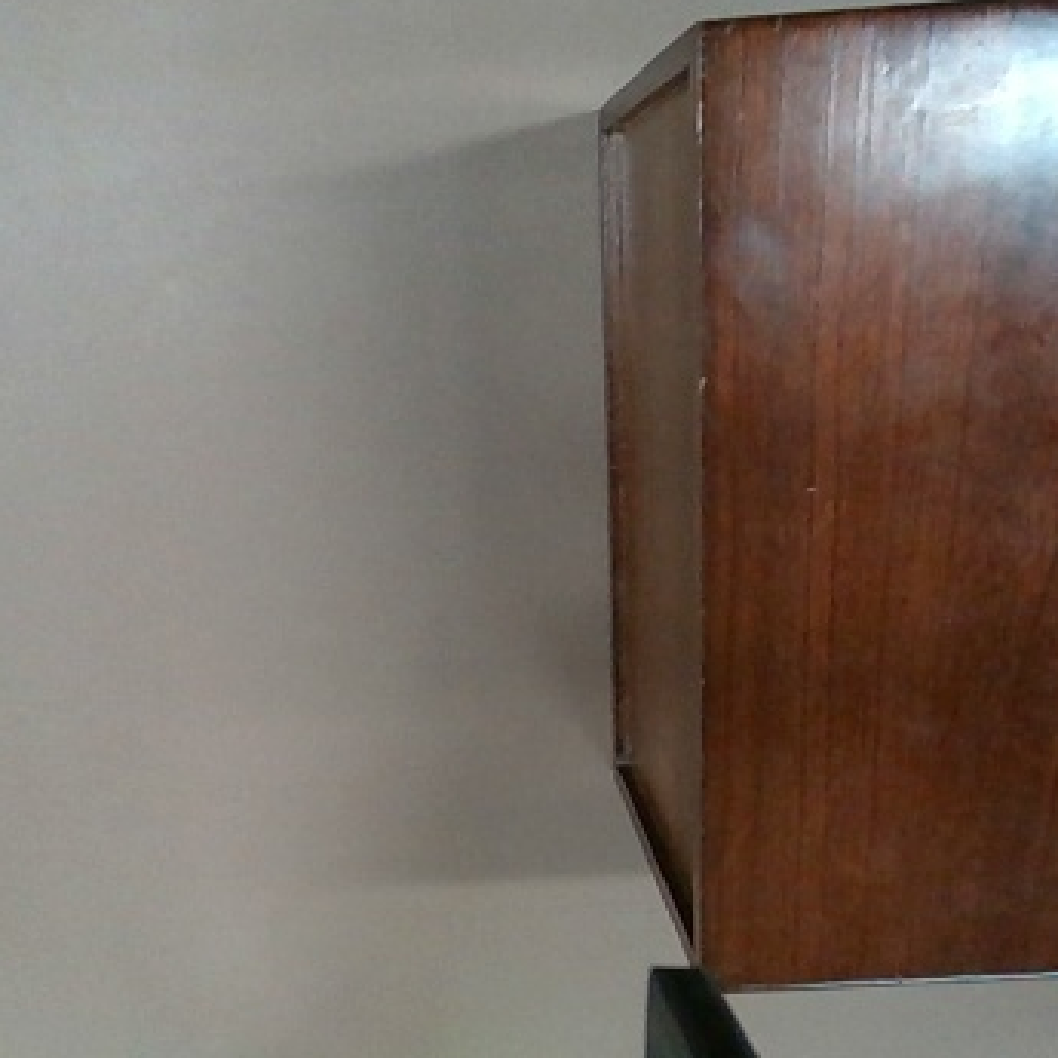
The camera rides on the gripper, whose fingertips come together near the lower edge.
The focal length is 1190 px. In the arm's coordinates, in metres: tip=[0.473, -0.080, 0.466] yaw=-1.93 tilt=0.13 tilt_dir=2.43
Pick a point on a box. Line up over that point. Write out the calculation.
Box: at (1004, 476)
Where the gripper would land: (392, 510)
Gap right in the picture ~ 0.214 m
Gap up in the picture ~ 0.042 m
Picture right, in the arm's axes = (cos(yaw), sin(yaw)) = (cos(-1.93), sin(-1.93)) = (-0.352, -0.936)
Picture up, in the arm's axes = (-sin(yaw), cos(yaw)) = (0.936, -0.352)
Move = gap right * picture right + gap up * picture up = 0.214 * (-0.352, -0.936) + 0.042 * (0.936, -0.352) = (-0.036, -0.215) m
Goal = tip + move = (0.473, -0.080) + (-0.036, -0.215) = (0.437, -0.295) m
Distance to move = sqrt((-0.036)**2 + (-0.215)**2) = 0.218 m
Lined up already (within 0.02 m)? 0.218 >= 0.02, so no
